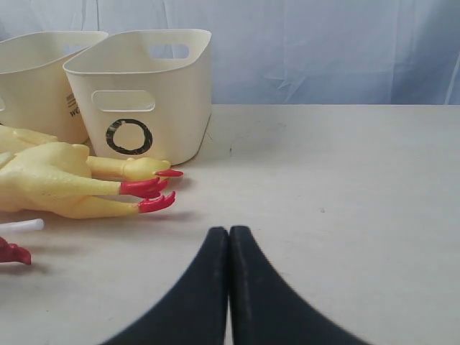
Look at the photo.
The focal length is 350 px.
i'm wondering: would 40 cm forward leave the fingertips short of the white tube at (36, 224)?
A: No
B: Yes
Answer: A
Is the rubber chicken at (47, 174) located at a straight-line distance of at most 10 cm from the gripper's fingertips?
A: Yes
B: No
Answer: B
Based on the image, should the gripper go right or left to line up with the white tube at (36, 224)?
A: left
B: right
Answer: A
